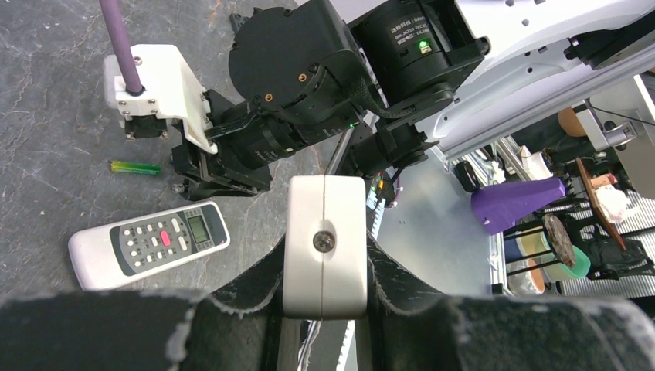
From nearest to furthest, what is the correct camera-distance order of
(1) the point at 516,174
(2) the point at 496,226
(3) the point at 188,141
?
(3) the point at 188,141
(2) the point at 496,226
(1) the point at 516,174

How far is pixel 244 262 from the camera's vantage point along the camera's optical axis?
37.5 centimetres

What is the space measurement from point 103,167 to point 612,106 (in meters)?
1.029

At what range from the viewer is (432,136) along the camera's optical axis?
46.3 cm

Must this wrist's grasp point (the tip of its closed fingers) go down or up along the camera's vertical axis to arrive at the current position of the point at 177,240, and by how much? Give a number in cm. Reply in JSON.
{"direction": "down", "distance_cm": 3.3}

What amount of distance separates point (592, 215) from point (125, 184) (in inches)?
151.02

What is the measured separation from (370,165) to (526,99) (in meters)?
0.440

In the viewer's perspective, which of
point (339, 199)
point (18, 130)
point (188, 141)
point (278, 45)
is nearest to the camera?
point (339, 199)

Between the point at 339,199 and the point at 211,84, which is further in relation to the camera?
the point at 211,84

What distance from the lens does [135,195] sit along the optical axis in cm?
32.1

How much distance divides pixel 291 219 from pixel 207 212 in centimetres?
29.7

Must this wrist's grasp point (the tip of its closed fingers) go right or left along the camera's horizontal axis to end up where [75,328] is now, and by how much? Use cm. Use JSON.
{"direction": "left", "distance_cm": 2.3}

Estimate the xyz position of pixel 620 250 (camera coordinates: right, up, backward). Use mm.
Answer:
(2570, -574, -2937)

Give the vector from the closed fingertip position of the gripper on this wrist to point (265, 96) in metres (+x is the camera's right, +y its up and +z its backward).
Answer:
(-0.034, 0.068, -0.032)

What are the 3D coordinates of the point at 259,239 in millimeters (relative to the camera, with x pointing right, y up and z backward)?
(-87, -65, -400)

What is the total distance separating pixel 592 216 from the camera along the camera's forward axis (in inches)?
123.14

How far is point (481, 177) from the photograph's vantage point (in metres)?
0.963

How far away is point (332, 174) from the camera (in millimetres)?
538

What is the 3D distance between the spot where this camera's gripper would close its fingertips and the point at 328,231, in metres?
0.072

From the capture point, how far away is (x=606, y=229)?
2823 mm

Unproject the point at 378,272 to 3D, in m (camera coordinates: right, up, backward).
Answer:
(0.012, -0.023, -0.089)

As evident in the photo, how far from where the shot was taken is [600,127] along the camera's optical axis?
0.824m

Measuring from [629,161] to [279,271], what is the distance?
3.680ft

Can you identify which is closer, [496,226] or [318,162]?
[318,162]

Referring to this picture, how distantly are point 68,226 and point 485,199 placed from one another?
84.6cm

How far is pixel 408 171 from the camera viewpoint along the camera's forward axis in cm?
71.6

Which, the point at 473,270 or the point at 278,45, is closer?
the point at 278,45
